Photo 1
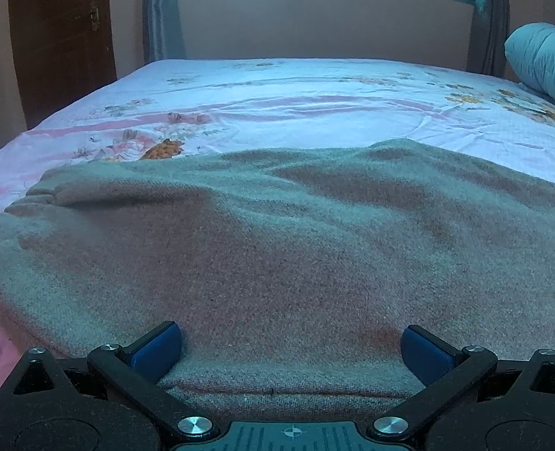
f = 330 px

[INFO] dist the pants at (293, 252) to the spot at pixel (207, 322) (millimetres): 58
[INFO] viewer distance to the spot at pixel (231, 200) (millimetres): 199
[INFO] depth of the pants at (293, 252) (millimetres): 173
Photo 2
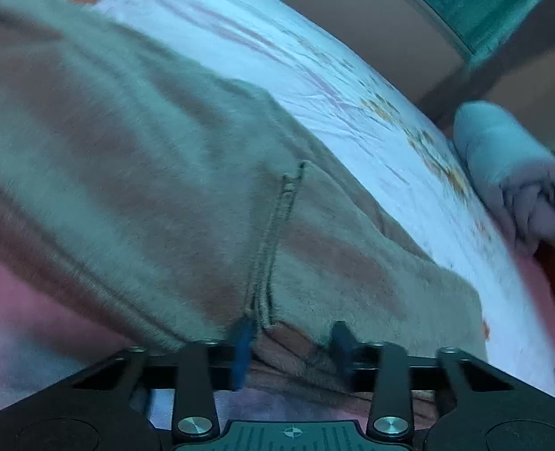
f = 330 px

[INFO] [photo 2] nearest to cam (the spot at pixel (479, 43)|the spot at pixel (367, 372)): spot at pixel (367, 372)
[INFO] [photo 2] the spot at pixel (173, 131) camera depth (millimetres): 191
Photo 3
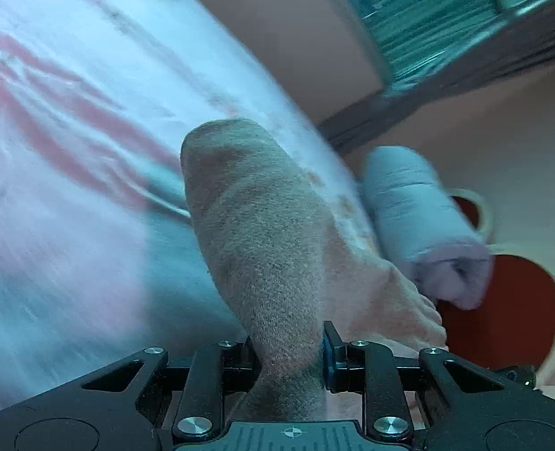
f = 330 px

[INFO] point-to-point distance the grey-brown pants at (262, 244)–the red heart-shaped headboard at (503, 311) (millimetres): 1334
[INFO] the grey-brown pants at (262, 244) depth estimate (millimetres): 138
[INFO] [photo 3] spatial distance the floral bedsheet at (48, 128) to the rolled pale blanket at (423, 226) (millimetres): 959
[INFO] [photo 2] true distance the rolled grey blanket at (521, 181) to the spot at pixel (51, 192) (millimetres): 1072
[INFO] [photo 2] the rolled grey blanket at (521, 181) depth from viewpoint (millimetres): 797
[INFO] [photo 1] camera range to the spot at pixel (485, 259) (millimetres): 169
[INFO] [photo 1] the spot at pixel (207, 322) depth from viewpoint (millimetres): 140
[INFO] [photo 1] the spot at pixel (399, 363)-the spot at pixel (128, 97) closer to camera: spot at pixel (399, 363)
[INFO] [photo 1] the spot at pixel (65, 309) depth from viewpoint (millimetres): 140
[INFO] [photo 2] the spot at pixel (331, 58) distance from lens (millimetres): 719
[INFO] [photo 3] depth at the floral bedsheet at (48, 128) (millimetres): 177
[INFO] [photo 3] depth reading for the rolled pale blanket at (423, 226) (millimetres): 933
